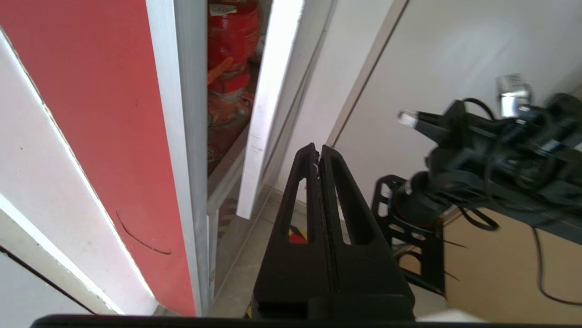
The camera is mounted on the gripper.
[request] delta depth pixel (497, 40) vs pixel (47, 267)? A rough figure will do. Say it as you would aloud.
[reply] Twenty-seven centimetres.
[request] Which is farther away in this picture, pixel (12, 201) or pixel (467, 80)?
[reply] Pixel (467, 80).
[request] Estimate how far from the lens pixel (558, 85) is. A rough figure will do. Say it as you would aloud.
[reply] Seventy-eight centimetres.
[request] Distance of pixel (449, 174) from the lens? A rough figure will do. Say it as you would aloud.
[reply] Forty-three centimetres.
